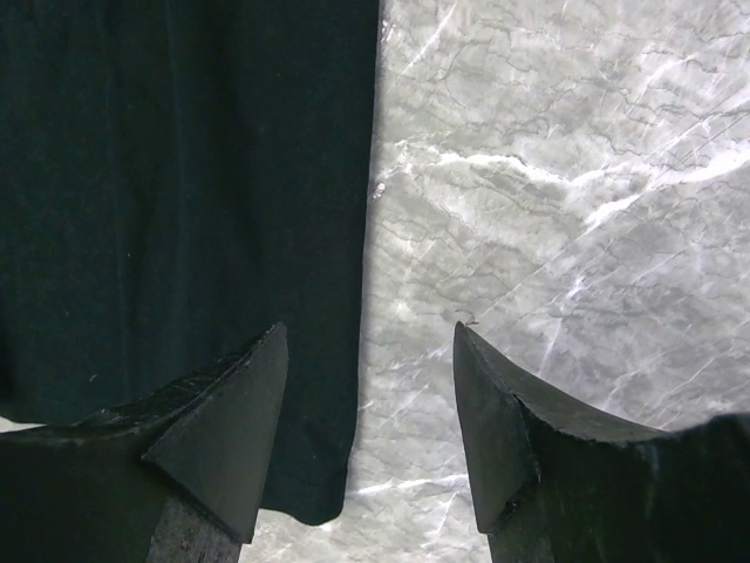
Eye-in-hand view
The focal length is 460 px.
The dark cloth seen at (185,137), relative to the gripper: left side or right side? left
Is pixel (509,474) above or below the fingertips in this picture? below
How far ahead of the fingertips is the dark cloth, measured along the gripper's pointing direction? 9 cm
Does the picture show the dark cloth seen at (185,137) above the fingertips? yes
